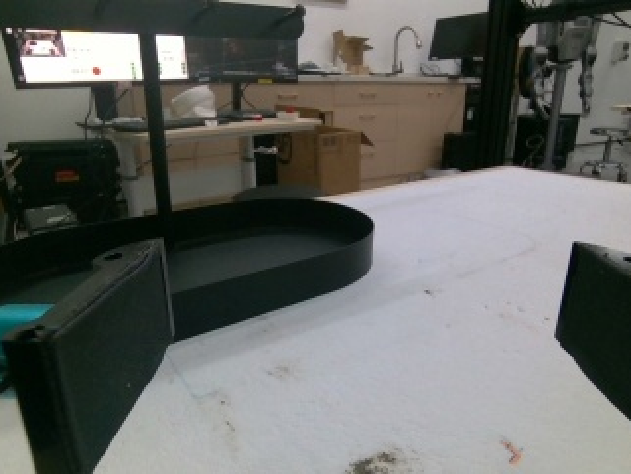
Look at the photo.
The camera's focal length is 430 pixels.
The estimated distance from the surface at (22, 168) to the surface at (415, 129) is 2.5 metres.
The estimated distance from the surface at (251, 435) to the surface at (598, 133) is 4.1 metres.
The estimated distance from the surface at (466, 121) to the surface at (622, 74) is 1.6 metres.
